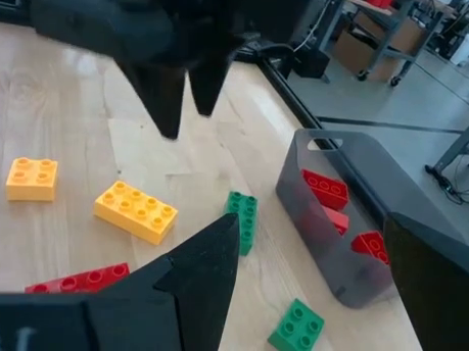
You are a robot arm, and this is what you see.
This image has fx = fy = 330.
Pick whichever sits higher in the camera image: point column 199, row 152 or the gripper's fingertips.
point column 199, row 152
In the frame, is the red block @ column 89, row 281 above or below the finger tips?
below
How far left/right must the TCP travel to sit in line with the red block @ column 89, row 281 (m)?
0.143 left
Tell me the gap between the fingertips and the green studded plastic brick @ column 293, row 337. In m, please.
0.190
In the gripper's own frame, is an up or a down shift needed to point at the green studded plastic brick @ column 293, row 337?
down
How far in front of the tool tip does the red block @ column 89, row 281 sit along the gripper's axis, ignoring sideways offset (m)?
0.092
